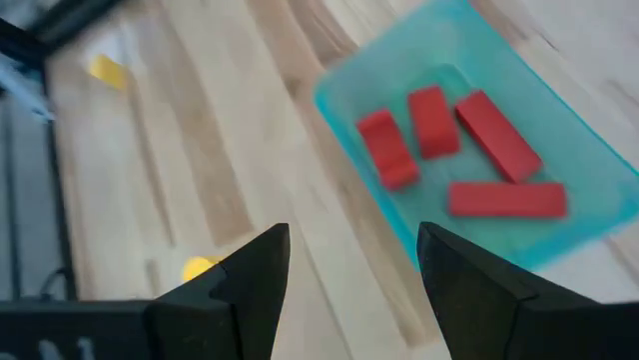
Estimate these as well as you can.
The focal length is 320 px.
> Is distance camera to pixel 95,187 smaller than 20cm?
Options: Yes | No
No
